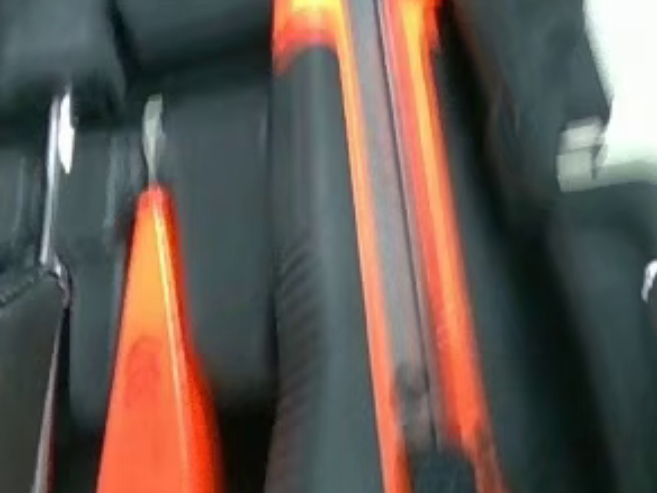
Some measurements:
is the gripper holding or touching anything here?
no gripper is visible in the photo, and nothing is seen being held.

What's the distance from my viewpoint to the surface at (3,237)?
14.8 cm.

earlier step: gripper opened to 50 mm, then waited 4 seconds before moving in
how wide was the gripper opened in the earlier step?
50 mm

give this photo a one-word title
tools

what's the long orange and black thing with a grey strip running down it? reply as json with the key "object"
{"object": "utility knife"}

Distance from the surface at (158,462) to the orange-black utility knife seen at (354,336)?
3.4 cm.

